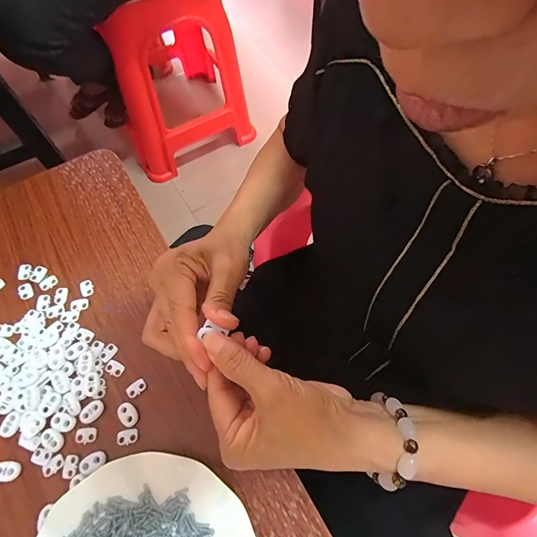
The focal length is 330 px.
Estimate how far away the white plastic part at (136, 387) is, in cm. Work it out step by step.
Edges: (127, 396), (145, 382)
Physical size: about 2.2 cm
Size in pixels = sqrt((145 - 127)^2 + (396 - 382)^2) = 23 px
Distance = focal length * physical size / size in pixels = 330 * 2.2 / 23 = 31.6 cm
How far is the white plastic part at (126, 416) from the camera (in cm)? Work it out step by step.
Edges: (127, 402), (127, 427)
Physical size: about 2.4 cm
Size in pixels = 427 - 402 = 25 px
Distance = focal length * physical size / size in pixels = 330 * 2.4 / 25 = 31.7 cm
